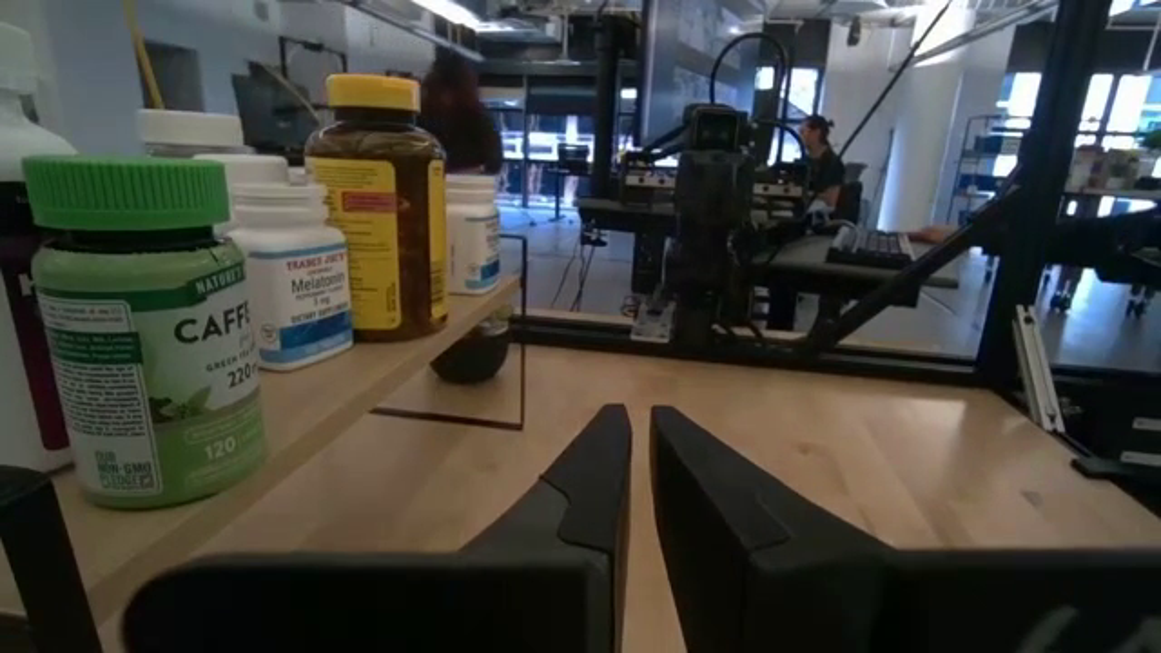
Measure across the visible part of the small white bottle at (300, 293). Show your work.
Real size ≈ 8.2 cm
Edges: (274, 183), (317, 362)
Apparent size = sqrt((317 - 274)^2 + (362 - 183)^2) = 184 px
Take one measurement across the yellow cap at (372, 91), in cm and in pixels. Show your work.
Real size ≈ 4.3 cm
Edges: (326, 88), (417, 94)
Apparent size = sqrt((417 - 326)^2 + (94 - 88)^2) = 91 px
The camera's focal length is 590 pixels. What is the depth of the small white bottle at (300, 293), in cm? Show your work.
Depth = focal length * real size / apparent size = 590 * 8.2 / 184 = 26.3 cm
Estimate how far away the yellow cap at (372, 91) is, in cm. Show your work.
Depth = focal length * real size / apparent size = 590 * 4.3 / 91 = 27.9 cm
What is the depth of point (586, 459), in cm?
8.2
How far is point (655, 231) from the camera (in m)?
1.282
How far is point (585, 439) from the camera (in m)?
0.090
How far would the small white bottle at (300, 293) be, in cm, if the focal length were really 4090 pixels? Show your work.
Depth = focal length * real size / apparent size = 4090 * 8.2 / 184 = 182.3 cm
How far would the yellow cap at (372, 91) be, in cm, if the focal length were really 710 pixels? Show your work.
Depth = focal length * real size / apparent size = 710 * 4.3 / 91 = 33.5 cm
